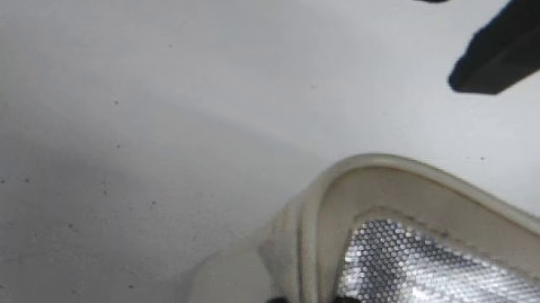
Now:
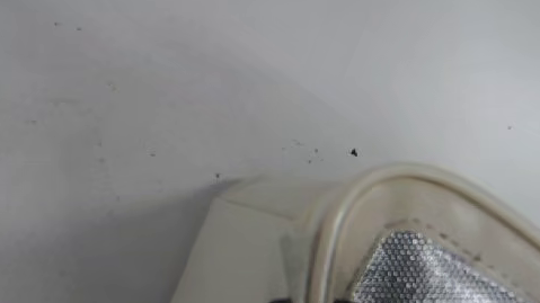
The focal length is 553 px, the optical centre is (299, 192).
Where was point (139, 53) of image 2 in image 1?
[76, 149]
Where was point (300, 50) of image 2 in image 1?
[241, 101]
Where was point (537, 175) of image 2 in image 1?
[513, 159]
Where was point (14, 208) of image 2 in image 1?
out of view
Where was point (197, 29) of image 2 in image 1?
[131, 109]
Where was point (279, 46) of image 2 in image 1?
[218, 104]
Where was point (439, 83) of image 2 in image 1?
[389, 97]
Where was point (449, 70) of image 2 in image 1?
[395, 81]
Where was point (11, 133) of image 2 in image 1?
out of view
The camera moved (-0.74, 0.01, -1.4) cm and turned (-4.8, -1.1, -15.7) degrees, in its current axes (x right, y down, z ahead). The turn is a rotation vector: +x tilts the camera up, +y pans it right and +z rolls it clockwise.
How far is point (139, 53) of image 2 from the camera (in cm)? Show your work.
Same point in image 1: (76, 149)
Lens distortion: small
Without the rotation = (76, 149) rotated by (4.8, 1.1, 15.7) degrees = (111, 45)
Parallax in x = 111 - 139 = -28 px
Pixels from centre = 111 - 299 = -188 px
Depth = (focal length · move right - pixels from centre · move ahead) / parallax = (553 · (-0.74) - (-188) · (-1.4)) / (-28) = (-409.22 - 263.2) / (-28) = -672.42 / (-28) = 24.0 cm
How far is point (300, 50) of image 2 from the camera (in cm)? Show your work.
Same point in image 1: (241, 101)
Lens distortion: small
Without the rotation = (241, 101) rotated by (4.8, 1.1, 15.7) degrees = (284, 42)
Parallax in x = 284 - 300 = -16 px
Pixels from centre = 284 - 299 = -15 px
Depth = (focal length · move right - pixels from centre · move ahead) / parallax = (553 · (-0.74) - (-15) · (-1.4)) / (-16) = (-409.22 - 21) / (-16) = -430.22 / (-16) = 26.9 cm
